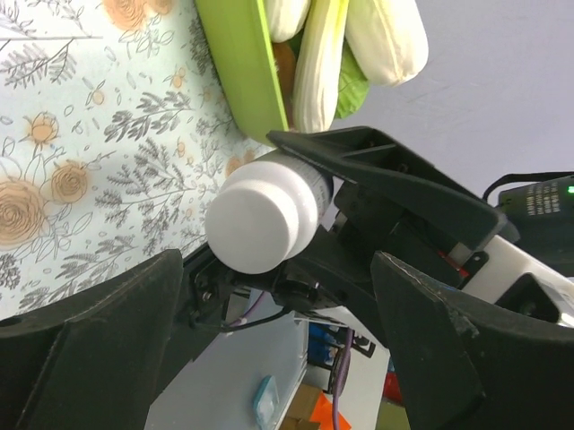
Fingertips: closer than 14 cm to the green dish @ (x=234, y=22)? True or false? false
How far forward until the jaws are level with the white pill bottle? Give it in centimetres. The white pill bottle: 1.1 cm.
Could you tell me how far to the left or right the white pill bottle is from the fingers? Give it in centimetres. Estimate: 0.4 cm left.
